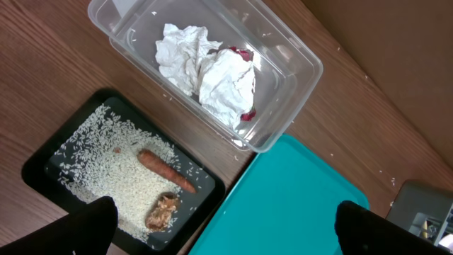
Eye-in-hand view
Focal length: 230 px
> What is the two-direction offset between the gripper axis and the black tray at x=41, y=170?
Left: 29.7 cm, then down: 14.8 cm.
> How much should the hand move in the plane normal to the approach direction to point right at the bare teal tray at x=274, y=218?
Right: 9.5 cm, then down: 29.9 cm.
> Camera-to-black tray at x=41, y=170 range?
Around 36.3 cm.
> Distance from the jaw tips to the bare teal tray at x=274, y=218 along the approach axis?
Around 27.0 cm.
